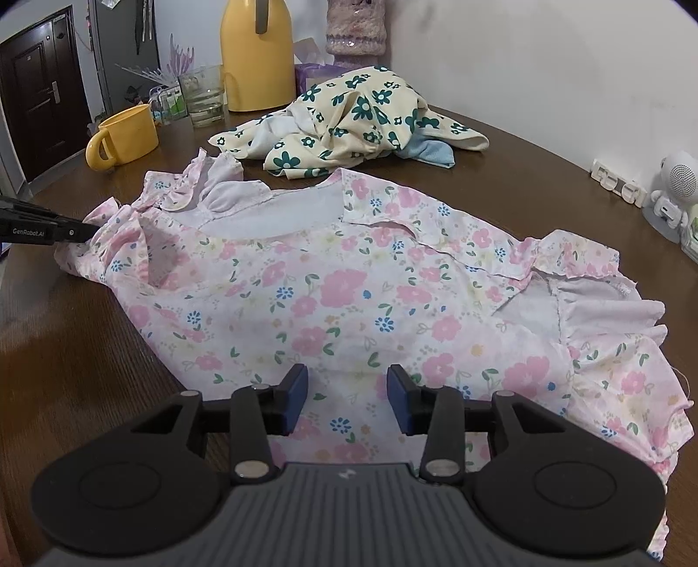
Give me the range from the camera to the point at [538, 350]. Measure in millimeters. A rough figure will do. 154 millimeters
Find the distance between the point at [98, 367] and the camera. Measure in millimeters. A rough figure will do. 167 millimeters
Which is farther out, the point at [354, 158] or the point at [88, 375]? the point at [354, 158]
